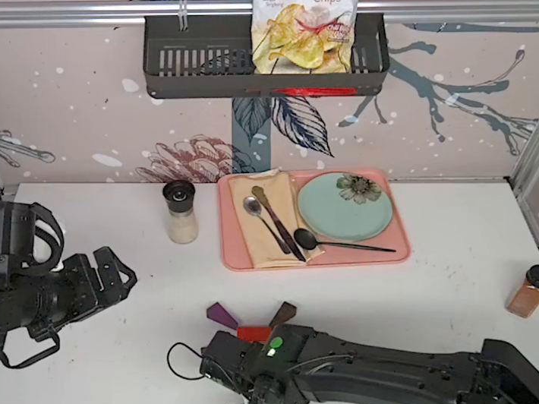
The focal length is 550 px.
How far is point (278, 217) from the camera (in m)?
1.163
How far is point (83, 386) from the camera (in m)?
0.937
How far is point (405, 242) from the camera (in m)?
1.121
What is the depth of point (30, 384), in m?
0.939
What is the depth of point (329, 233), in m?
1.121
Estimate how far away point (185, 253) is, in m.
1.108
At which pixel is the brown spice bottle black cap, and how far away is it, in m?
(524, 301), 0.976 m
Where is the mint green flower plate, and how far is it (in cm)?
(331, 206), 117.4 cm
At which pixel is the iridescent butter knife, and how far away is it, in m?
(296, 250), 1.104 m
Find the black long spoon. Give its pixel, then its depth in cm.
(304, 238), 110.8 cm
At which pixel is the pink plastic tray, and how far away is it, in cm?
(287, 219), 115.3 cm
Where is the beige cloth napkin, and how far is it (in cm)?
(263, 249), 110.6 cm
